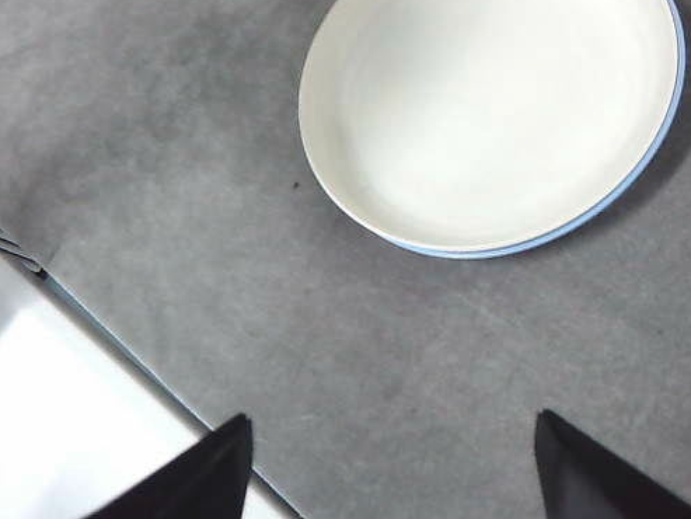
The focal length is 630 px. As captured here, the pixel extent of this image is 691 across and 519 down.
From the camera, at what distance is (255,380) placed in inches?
14.85

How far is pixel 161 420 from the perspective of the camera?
1.303 ft

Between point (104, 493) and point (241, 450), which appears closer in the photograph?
point (241, 450)

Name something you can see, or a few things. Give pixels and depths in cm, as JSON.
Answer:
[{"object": "blue plate", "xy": [520, 101], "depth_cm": 35.2}, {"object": "white plate", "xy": [491, 87], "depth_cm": 36.4}]

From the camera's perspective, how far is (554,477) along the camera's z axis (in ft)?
0.342

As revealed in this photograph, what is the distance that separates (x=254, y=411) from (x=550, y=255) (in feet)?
0.622

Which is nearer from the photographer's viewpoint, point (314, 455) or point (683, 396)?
point (683, 396)

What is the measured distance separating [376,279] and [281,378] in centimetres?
8.0

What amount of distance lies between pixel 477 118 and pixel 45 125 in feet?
1.234

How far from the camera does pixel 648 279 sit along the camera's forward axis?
29.4 centimetres

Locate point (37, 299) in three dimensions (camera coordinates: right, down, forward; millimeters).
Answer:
(-226, 30, 485)

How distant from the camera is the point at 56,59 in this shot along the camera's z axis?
0.575m

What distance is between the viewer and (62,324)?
1.522 feet

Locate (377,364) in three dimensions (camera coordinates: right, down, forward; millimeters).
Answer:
(18, 58, 346)

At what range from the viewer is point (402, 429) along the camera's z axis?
0.327 meters

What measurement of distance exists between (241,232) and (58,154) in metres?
0.207

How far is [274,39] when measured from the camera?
1.522 ft

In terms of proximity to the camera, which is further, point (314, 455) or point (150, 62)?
point (150, 62)
